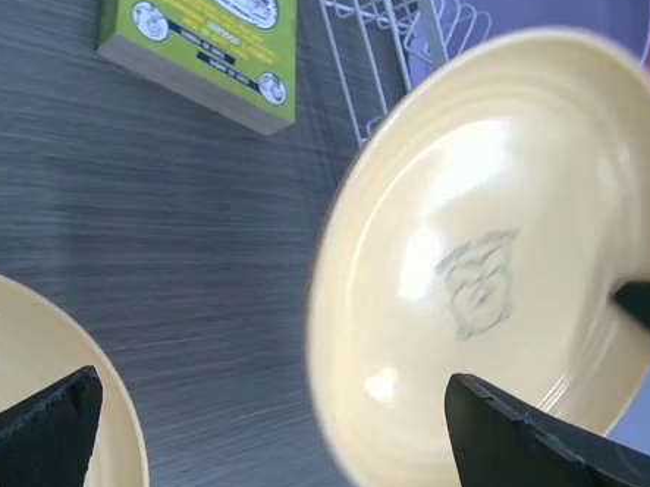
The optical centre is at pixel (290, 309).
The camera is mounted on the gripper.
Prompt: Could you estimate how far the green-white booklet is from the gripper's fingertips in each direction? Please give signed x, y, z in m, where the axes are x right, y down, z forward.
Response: -0.049, -0.191, 0.196

